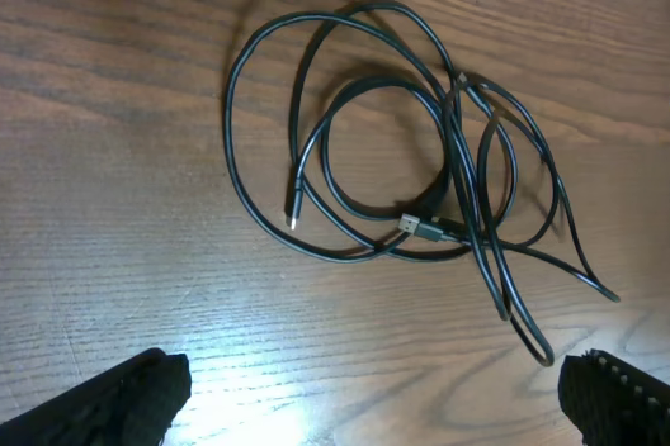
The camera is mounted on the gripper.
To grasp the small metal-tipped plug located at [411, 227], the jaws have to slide right.
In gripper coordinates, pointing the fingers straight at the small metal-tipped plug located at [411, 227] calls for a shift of 2 centimeters to the right and 5 centimeters down.
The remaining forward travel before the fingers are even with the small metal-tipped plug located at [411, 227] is 18 centimeters.
